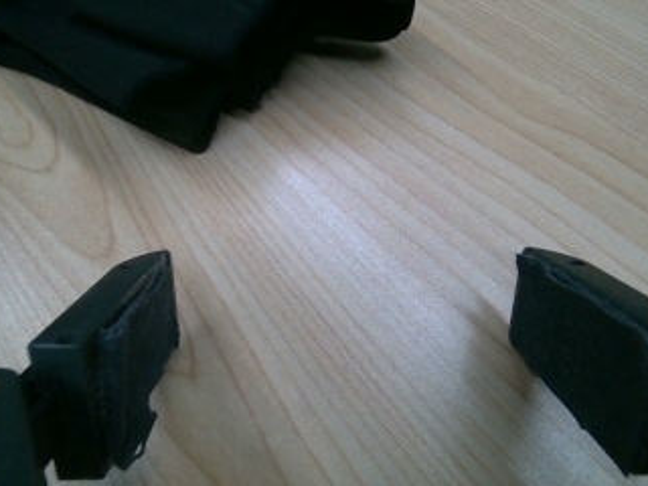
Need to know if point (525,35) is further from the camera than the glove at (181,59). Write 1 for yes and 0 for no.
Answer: 1
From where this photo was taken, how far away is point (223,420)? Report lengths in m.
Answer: 0.093 m
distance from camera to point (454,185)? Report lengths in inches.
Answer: 5.0 in
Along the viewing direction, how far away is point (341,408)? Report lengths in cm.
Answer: 9.6 cm
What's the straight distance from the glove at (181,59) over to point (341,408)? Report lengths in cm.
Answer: 10.3 cm
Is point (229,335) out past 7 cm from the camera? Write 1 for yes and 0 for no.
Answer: 1
